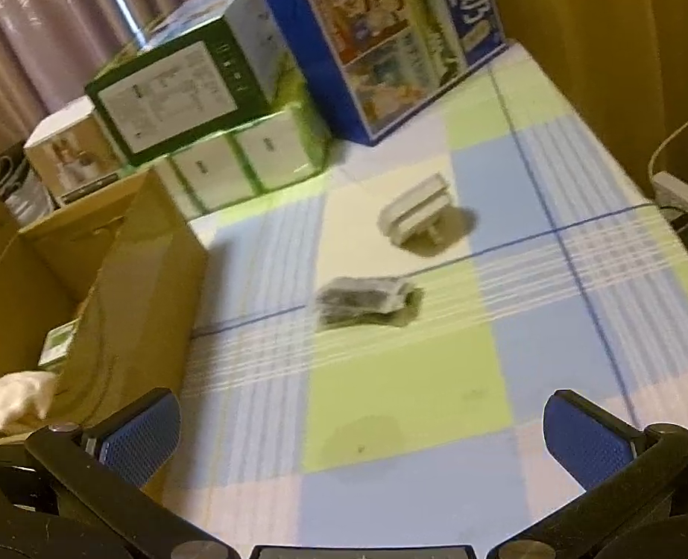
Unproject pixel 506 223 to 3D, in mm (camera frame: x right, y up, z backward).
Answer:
(145, 49, -485)

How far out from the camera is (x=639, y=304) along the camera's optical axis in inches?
14.40

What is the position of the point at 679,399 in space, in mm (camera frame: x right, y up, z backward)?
(210, -77, -301)

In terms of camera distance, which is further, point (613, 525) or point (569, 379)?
point (569, 379)

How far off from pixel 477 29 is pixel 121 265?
21.74 inches

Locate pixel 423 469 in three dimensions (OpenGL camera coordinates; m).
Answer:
(0.051, -0.123, -0.345)

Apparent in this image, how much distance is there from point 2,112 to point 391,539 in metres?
1.97

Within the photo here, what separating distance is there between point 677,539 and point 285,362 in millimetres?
425

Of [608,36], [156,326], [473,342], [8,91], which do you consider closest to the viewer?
[473,342]

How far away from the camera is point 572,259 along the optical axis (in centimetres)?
42.5

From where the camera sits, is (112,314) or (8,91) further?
(8,91)

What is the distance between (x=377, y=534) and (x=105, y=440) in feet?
0.89

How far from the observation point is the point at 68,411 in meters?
0.34

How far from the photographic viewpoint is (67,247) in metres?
0.62

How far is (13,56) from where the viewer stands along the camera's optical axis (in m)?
1.50

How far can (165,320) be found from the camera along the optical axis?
0.50m

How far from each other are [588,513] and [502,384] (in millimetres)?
316

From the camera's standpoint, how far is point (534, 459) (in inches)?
12.55

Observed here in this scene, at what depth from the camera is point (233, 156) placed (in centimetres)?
65.4

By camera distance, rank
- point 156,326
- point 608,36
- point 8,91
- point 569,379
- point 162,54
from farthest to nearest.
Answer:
point 8,91 → point 608,36 → point 162,54 → point 156,326 → point 569,379

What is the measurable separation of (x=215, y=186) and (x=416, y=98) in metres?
0.28

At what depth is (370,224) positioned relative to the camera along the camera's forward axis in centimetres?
56.1

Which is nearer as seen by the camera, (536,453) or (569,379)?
(536,453)
